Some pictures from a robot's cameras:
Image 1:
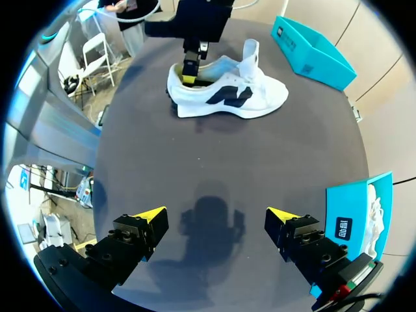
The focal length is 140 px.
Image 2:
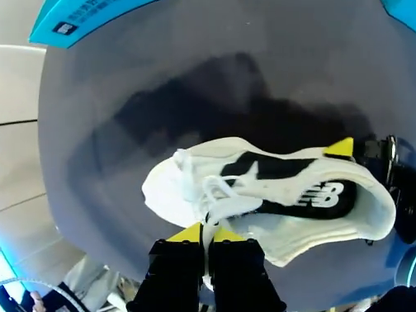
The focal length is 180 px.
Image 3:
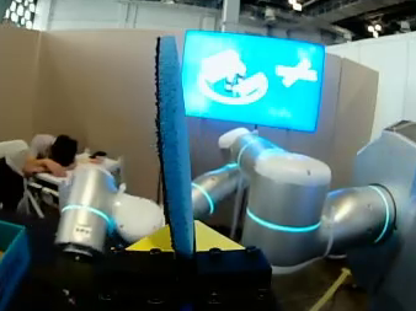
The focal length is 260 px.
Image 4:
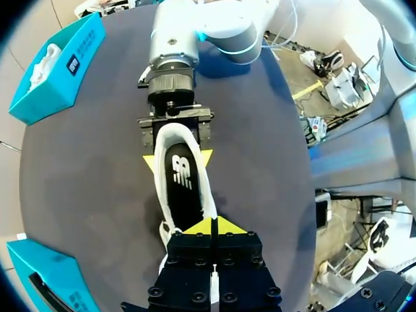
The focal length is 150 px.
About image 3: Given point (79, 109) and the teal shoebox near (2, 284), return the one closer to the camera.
teal shoebox near (2, 284)

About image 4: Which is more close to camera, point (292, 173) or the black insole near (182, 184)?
black insole near (182, 184)

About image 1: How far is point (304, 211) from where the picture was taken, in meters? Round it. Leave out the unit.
0.26

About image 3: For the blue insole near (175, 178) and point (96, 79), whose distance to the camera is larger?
point (96, 79)

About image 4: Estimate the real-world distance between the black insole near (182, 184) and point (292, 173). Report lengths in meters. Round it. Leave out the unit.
0.26

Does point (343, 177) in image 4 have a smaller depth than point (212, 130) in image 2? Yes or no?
no

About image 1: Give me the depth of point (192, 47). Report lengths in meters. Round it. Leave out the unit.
0.14

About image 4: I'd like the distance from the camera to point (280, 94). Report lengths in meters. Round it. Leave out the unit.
0.38

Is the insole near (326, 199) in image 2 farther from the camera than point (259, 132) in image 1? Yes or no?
no

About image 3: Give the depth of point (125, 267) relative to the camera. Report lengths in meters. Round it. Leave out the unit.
0.08

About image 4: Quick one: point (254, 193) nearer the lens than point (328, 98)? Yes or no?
yes

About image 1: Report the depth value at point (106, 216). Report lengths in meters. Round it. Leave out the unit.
0.25

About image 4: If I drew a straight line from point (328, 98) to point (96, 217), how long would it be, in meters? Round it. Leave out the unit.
2.44

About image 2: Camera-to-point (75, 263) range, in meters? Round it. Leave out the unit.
0.92

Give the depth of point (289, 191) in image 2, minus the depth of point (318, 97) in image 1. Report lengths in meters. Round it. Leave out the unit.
-0.22

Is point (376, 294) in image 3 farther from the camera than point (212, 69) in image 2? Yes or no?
yes

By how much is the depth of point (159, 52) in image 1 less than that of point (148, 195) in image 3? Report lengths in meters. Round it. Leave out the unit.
2.07

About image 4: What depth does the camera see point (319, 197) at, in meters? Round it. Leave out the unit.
0.81

